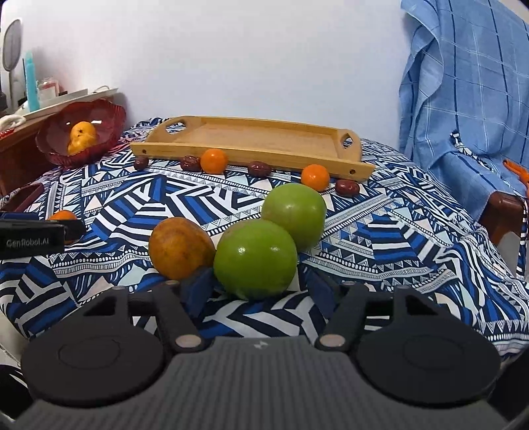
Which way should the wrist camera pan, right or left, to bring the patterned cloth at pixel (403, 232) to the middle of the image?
right
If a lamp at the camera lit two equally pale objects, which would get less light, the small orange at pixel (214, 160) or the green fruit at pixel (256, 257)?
the small orange
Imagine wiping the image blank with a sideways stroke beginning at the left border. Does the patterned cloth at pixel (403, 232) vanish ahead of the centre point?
no
